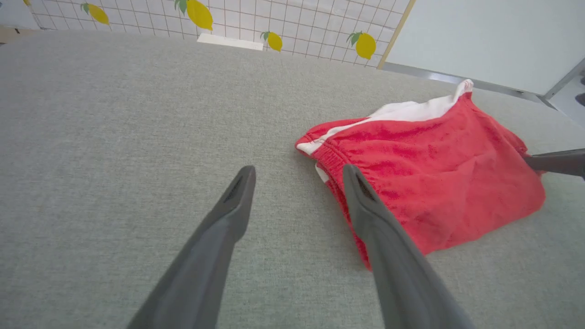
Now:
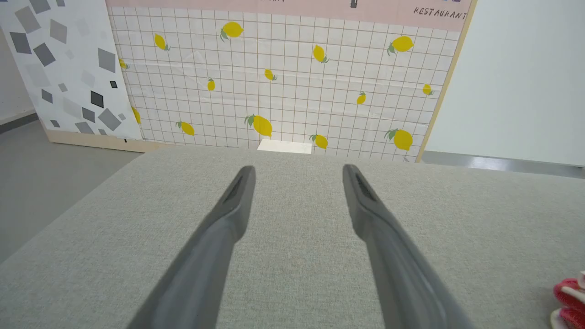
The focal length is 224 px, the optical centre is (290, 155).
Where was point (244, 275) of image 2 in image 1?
[128, 200]
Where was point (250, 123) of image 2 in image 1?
[183, 10]
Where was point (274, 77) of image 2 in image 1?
out of view
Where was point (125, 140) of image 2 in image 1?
[16, 29]
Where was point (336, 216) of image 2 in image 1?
[265, 125]
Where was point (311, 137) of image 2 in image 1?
[263, 34]
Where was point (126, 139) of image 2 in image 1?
[18, 29]
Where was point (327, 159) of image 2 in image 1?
[269, 55]
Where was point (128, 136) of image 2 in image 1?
[18, 24]
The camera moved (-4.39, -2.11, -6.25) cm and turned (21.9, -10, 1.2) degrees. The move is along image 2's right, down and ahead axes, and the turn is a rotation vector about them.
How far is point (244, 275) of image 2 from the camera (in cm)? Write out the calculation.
Match in image 1: (128, 200)
Lens distortion: small
With the camera's turn undone = (128, 200) rotated by (-21.9, 10, -1.2) degrees = (163, 294)
Disparity in x = 163 - 244 = -81 px
Pixels from centre = 163 - 290 = -127 px
Depth = (focal length * move right - pixels from centre * move ahead) / disparity = (224 * (-4.39) - (-127) * (-6.25)) / (-81) = (-983.36 - 793.75) / (-81) = -1777.11 / (-81) = 21.9 cm
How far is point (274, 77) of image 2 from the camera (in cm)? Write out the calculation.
Match in image 1: out of view, so can't triangulate
Depth ≈ 84.6 cm
